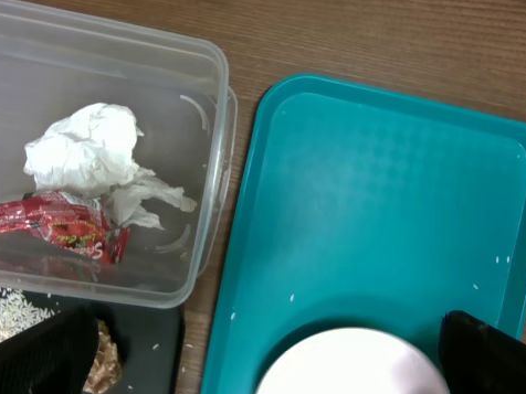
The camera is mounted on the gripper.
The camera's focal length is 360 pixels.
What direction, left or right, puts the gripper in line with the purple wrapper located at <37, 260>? I can't answer that: there isn't a purple wrapper in the photo.
